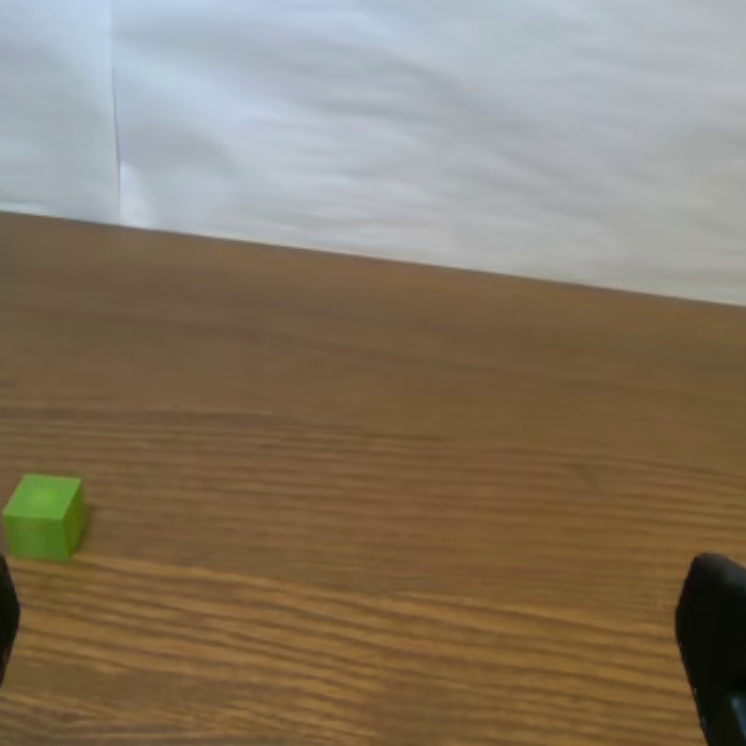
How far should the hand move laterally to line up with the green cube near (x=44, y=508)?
left: 13.7 centimetres
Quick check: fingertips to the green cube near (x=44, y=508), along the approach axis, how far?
about 16.3 centimetres
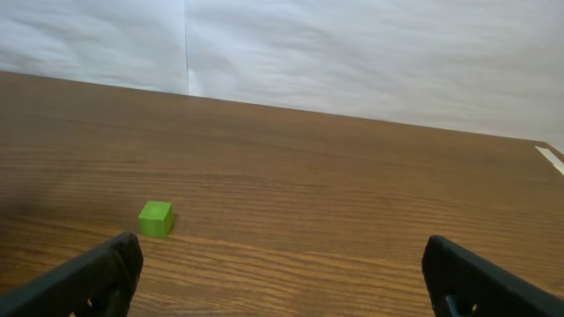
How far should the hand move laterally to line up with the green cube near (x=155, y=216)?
left: 13.5 centimetres
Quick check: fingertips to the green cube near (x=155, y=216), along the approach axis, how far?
about 16.3 centimetres
